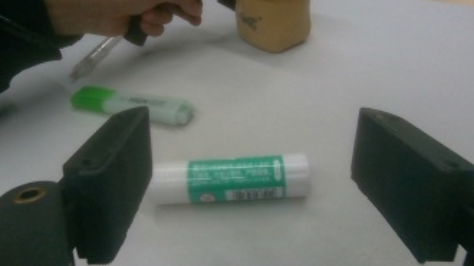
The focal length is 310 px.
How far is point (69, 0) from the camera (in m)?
0.280
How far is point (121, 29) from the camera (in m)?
0.326
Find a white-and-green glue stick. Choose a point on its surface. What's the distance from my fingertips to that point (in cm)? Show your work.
Where the fingertips would meet: pixel (247, 129), depth ≈ 11.2 cm
White-and-green glue stick: pixel (231, 177), depth ≈ 18.2 cm
Forward = object depth - fingertip depth = 18.2 - 11.2 = 7.0 cm
Right of the fingertips ≈ -0.4 cm
Down from the fingertips ≈ 3.4 cm
Total distance = sqrt(forward^2 + right^2 + down^2) = sqrt(7.0^2 + (-0.4)^2 + 3.4^2) = 7.8 cm
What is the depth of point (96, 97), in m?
0.284
